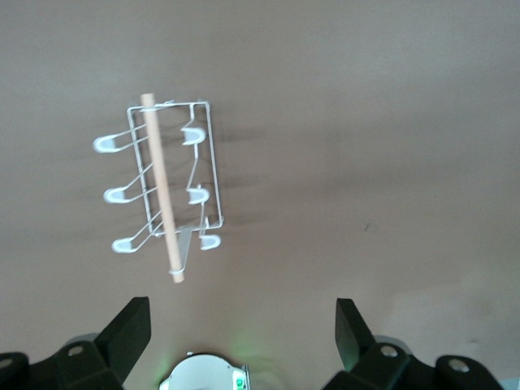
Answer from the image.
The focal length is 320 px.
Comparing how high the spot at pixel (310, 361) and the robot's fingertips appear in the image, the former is lower.
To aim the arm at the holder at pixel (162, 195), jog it 116 millimeters to the left and 45 millimeters up.
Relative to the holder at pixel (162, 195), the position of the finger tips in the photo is lower.
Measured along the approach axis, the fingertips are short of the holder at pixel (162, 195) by 238 millimeters.
